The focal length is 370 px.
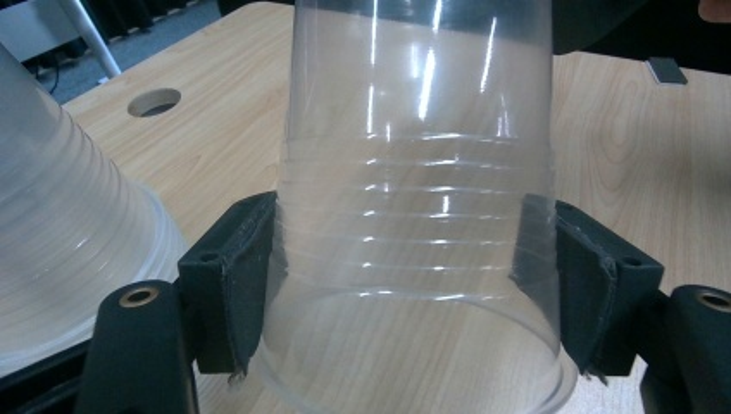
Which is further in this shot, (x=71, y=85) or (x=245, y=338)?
(x=71, y=85)

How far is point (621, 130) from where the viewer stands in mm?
287

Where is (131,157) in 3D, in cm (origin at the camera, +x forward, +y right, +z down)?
(30.1, -18.8, -4.0)

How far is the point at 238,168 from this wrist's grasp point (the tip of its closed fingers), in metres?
0.205

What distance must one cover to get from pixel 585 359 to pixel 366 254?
0.052m

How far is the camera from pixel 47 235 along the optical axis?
0.305ft

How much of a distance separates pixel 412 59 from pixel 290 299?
0.061 meters

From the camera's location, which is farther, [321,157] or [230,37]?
[230,37]

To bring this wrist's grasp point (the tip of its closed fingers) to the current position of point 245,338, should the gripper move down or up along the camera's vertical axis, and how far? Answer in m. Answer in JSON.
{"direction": "down", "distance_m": 0.022}

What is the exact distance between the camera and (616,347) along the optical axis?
0.246 feet

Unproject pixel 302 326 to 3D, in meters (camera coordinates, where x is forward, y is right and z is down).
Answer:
(0.089, -0.015, 0.029)

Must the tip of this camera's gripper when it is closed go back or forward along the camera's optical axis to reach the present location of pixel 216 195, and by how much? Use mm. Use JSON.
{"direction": "forward", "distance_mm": 153}

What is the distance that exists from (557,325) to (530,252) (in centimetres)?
1.9

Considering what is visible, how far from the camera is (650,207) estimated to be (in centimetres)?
23.4

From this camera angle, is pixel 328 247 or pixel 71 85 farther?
pixel 71 85

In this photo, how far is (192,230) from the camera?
9.65 inches

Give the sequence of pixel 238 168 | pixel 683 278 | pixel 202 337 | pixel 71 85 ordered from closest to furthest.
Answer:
pixel 202 337, pixel 683 278, pixel 238 168, pixel 71 85

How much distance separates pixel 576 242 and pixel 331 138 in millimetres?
60

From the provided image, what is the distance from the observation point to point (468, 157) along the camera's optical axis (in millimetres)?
82

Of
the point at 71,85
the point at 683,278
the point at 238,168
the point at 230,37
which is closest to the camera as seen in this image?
the point at 683,278

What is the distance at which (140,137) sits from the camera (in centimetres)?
32.0

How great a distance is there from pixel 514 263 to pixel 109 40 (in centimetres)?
241.5

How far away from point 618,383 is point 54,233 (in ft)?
0.720

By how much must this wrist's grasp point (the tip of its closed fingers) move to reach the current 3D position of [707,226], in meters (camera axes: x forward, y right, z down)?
(0.109, 0.195, 0.005)

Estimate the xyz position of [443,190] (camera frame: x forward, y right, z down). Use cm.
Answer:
(8.2, 1.7, -0.4)

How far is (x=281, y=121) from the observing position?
32.2 cm

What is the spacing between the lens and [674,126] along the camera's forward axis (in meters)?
0.286
